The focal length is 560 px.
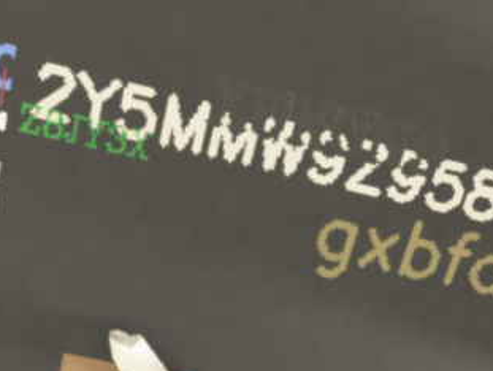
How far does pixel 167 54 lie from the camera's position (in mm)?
115

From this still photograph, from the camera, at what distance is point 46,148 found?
11.5cm

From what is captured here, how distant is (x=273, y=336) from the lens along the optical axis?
12.7 centimetres

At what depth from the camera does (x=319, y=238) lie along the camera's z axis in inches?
4.91

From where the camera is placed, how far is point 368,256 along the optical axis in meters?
0.127

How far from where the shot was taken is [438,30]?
12.1 cm

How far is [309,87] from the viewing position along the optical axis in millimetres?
119

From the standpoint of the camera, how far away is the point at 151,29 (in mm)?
114

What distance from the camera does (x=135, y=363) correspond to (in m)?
0.117
